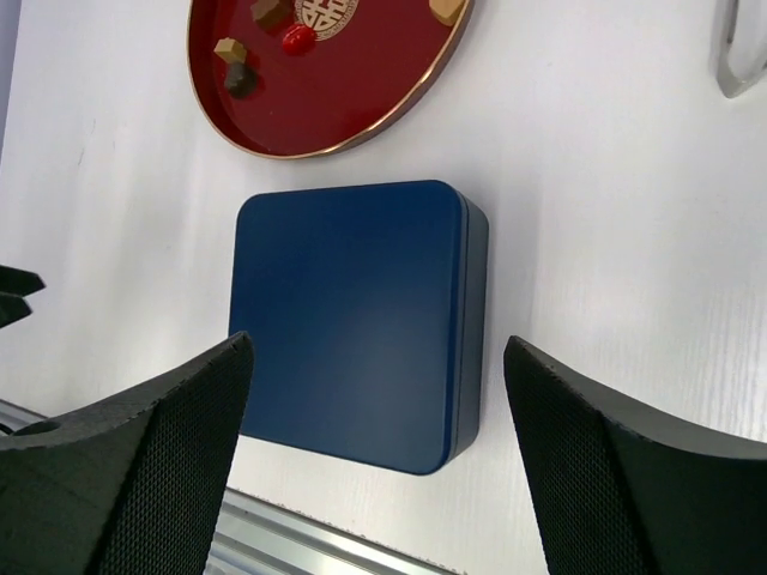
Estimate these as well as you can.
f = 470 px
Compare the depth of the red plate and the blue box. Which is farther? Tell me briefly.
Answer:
Probably the red plate.
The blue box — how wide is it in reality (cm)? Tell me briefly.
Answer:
About 18.8 cm.
